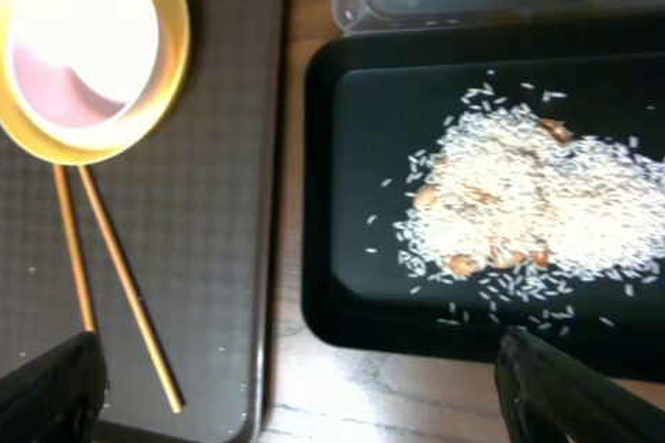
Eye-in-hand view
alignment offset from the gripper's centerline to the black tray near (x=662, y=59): 209 millimeters right; 39 millimeters up
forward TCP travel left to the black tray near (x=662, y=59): 195 millimeters
